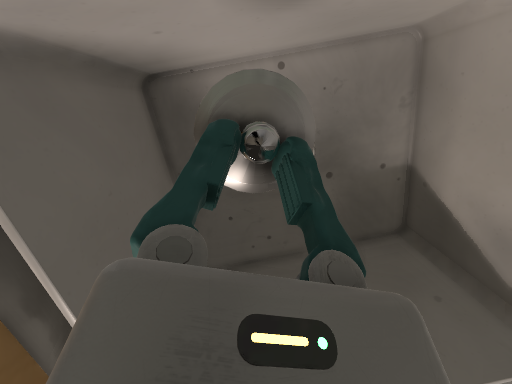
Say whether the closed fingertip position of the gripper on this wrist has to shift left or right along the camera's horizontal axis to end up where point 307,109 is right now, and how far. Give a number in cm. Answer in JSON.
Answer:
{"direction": "right", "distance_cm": 2.7}

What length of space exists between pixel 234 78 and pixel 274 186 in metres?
0.063

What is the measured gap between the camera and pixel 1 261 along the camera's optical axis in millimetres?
202

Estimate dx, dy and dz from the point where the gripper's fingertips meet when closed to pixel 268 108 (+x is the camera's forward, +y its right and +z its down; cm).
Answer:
(0.3, 0.6, -2.1)

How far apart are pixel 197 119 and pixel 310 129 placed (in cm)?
6.1

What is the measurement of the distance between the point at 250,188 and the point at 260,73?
0.062m

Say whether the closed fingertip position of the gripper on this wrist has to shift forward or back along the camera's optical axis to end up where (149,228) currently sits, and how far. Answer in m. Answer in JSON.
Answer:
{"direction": "back", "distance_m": 0.052}

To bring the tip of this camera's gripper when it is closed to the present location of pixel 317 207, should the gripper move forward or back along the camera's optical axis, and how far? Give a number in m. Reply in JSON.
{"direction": "back", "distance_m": 0.028}

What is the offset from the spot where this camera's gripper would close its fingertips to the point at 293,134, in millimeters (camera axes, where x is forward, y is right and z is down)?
(9, 20, -9)

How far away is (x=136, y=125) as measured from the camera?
0.376 meters

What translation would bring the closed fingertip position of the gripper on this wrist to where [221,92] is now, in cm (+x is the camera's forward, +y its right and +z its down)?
(-0.1, -1.8, -2.7)

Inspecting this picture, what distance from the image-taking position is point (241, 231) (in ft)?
1.803

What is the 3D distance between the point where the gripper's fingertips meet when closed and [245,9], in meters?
0.166

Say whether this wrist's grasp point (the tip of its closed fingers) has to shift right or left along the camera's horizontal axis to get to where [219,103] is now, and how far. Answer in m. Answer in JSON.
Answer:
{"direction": "left", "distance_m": 0.019}

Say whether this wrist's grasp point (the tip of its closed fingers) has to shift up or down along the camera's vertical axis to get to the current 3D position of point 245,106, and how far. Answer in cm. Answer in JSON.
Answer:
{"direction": "up", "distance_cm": 2.1}

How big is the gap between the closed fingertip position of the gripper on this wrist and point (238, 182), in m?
0.027

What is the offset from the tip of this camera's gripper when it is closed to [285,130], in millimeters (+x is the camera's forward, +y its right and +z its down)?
(8, 15, -11)

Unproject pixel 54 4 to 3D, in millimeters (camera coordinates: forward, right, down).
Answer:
(148, -125, -116)

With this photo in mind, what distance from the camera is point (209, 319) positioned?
0.139 ft

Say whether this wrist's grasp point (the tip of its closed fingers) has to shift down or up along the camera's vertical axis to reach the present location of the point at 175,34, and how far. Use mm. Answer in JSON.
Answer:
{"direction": "up", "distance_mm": 136}
